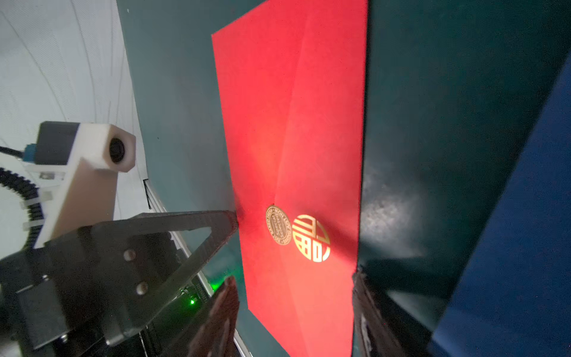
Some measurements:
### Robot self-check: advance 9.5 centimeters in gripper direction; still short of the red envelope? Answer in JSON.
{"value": false}

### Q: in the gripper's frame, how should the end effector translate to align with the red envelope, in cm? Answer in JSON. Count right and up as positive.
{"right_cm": -0.1, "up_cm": 9.4}

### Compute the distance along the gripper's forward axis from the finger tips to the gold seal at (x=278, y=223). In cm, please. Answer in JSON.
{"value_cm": 3.9}

